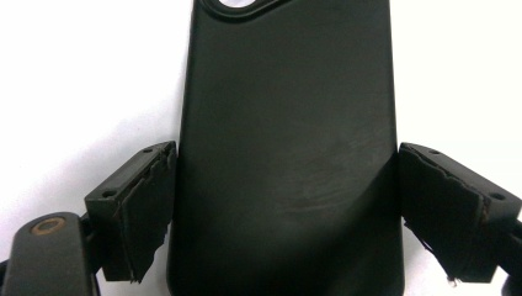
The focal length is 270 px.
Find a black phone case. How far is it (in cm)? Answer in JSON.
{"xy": [287, 227], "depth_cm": 8.3}
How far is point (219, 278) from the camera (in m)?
0.08
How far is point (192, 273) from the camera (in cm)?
8.2
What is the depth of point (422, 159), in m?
0.07
